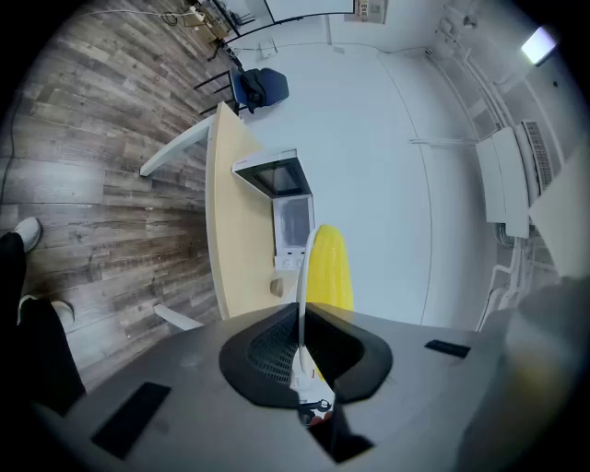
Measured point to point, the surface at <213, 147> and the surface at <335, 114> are 1.32 meters apart.
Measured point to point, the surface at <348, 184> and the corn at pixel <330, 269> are 1.19 meters apart.
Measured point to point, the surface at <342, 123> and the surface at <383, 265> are 1.39 meters apart.
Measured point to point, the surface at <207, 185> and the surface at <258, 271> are 0.39 meters apart.
